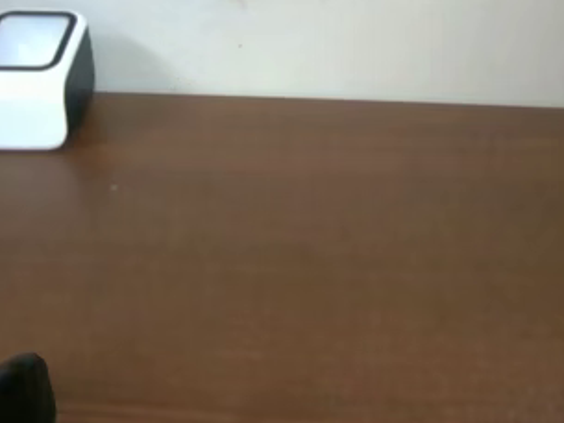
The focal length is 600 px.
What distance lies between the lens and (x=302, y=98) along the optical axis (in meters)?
0.627

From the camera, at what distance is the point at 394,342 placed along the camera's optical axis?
333 millimetres

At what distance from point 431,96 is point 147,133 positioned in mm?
295

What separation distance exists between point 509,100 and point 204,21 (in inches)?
12.99

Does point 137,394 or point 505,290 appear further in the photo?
point 505,290

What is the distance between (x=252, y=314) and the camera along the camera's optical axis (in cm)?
35.7

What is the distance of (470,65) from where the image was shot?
601 mm

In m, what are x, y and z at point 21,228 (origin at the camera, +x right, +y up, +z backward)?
(-0.179, -0.011, -0.435)

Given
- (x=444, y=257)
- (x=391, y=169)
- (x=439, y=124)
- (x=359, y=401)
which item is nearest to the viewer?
(x=359, y=401)

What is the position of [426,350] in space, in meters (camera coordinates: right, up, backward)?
(0.079, -0.075, -0.327)

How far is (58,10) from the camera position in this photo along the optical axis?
56.9 centimetres

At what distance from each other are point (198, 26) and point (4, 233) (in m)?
0.284

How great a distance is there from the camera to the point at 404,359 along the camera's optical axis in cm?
32.3

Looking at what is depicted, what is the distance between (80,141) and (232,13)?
0.191 metres

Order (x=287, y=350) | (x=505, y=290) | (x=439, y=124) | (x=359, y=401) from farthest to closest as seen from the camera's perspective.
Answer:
1. (x=439, y=124)
2. (x=505, y=290)
3. (x=287, y=350)
4. (x=359, y=401)

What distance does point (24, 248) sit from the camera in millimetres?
416

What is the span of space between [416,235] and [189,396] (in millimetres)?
192

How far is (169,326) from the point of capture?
35.2 cm

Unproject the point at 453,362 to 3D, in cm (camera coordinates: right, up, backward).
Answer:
(9.2, -8.1, -31.9)

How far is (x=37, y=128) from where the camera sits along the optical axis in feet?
1.699

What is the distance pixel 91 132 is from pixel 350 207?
26.0cm

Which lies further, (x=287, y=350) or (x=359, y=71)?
(x=359, y=71)

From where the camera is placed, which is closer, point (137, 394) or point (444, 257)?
point (137, 394)
